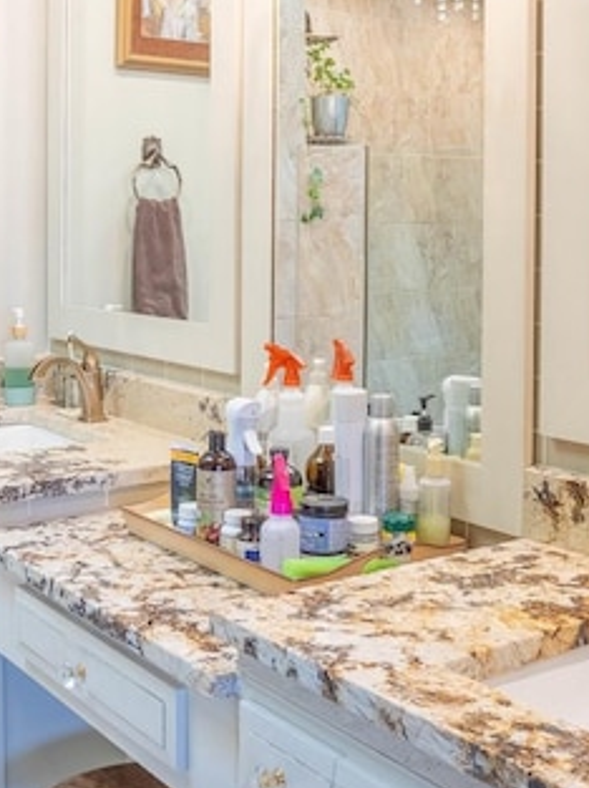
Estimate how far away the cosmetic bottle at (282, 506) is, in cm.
171.1
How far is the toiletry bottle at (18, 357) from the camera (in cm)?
302.3
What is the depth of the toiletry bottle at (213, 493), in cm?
191.7
